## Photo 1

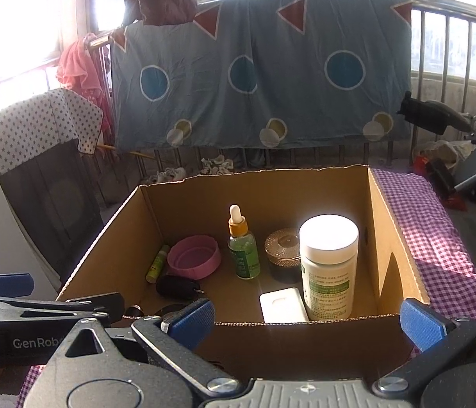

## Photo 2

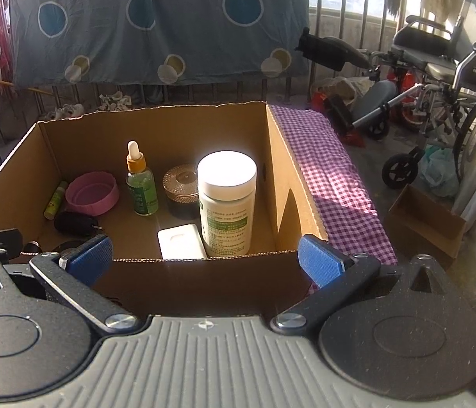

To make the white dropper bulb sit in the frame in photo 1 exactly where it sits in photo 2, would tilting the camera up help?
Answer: no
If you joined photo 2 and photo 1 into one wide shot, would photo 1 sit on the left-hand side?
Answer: yes
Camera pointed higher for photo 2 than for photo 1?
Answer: no
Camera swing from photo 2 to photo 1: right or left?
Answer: left
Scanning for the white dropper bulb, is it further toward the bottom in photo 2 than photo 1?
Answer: no
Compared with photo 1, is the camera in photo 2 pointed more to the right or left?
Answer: right
